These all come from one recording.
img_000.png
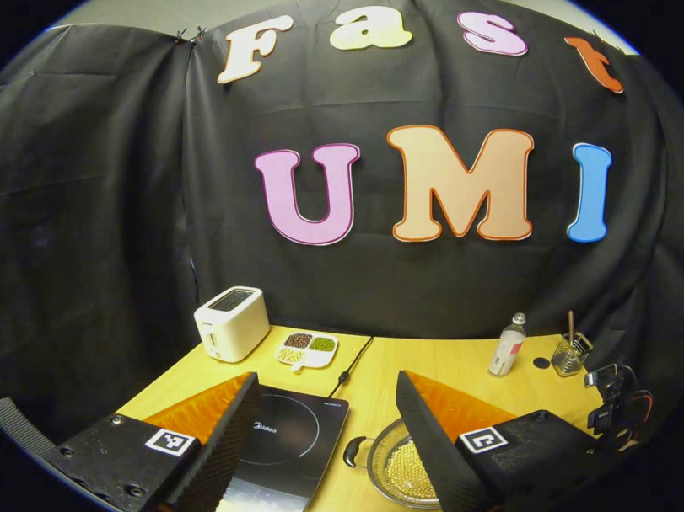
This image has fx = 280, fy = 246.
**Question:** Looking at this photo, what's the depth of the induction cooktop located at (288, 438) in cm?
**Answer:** 35.4 centimetres.

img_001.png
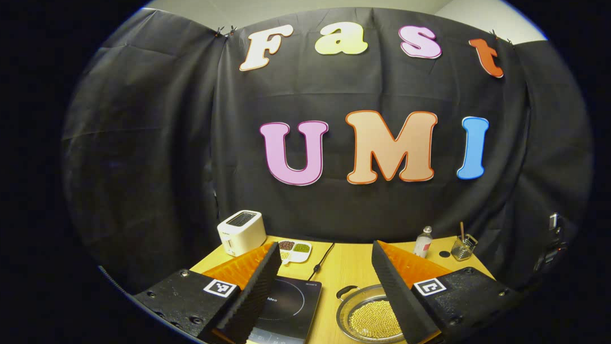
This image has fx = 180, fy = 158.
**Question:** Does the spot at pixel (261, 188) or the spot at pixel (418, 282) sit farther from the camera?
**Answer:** The spot at pixel (261, 188).

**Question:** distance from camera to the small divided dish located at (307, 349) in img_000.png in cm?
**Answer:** 67.2 centimetres.

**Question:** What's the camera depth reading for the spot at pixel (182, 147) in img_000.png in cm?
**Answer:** 76.5 centimetres.

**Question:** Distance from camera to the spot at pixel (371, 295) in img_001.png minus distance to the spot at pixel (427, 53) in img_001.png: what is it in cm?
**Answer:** -12.2 centimetres.

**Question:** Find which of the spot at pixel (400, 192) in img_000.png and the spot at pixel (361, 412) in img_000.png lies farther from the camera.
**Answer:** The spot at pixel (400, 192) in img_000.png.

